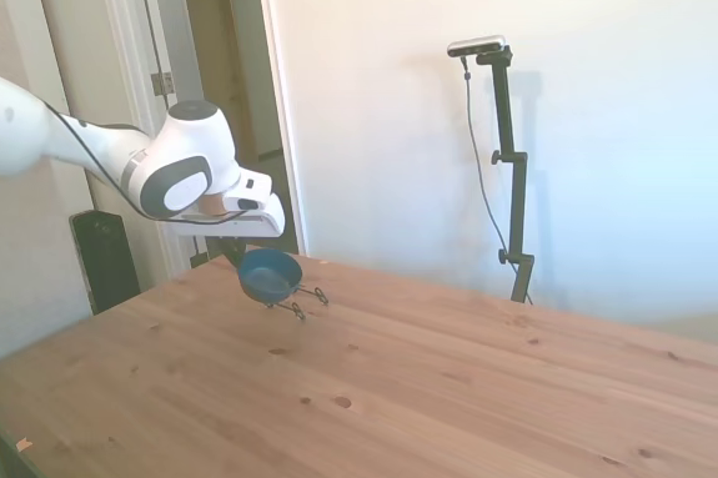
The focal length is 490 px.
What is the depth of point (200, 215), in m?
0.82
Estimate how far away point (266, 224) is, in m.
0.81
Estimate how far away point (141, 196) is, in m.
0.64
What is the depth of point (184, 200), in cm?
67.6
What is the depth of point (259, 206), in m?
0.77
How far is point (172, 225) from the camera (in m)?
0.84
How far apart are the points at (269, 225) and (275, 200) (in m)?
0.04
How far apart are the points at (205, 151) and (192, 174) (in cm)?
4.1
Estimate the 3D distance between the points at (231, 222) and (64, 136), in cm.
28.5
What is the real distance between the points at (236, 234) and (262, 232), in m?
0.05
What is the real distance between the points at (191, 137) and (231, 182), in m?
0.11
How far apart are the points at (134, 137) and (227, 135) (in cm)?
13.3
